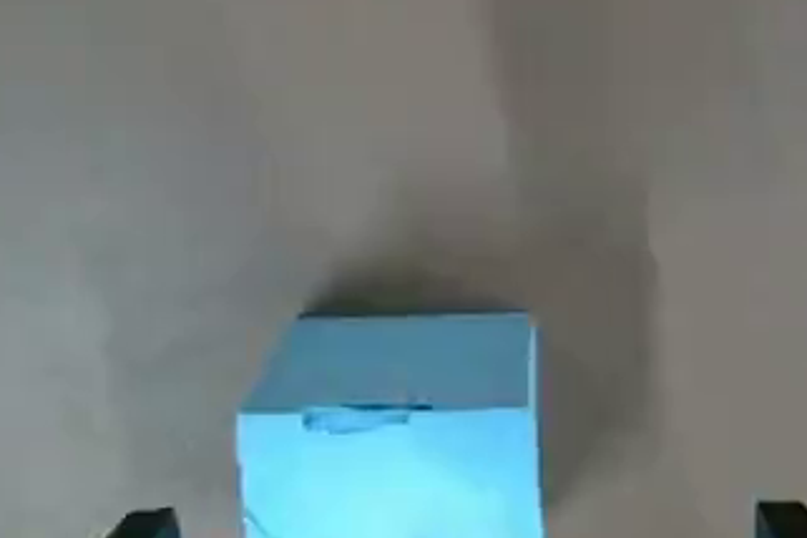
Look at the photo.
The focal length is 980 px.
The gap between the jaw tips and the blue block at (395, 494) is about 25 millimetres.
